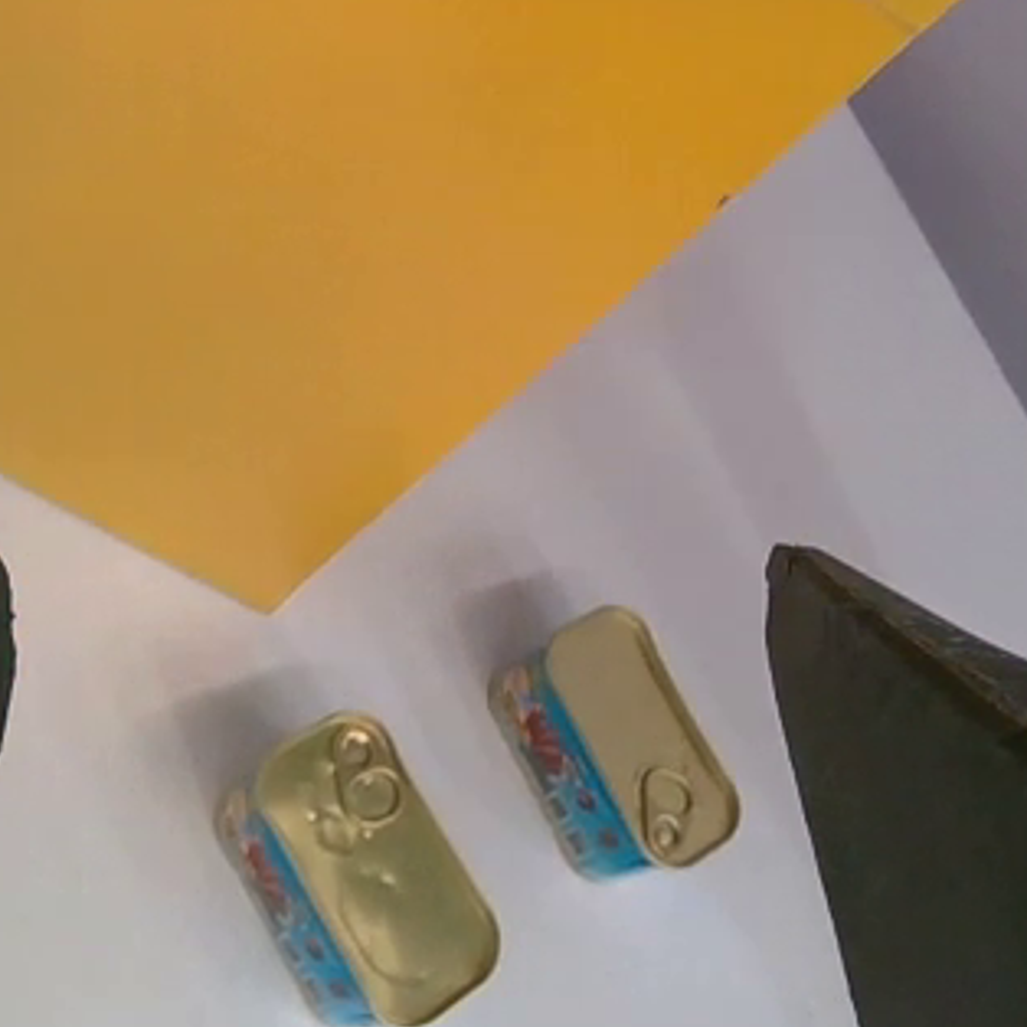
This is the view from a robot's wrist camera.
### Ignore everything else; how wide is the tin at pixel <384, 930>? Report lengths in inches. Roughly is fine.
3 in.

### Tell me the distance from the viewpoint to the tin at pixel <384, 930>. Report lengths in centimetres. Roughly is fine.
41 cm.

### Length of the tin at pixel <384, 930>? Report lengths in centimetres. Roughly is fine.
10 cm.

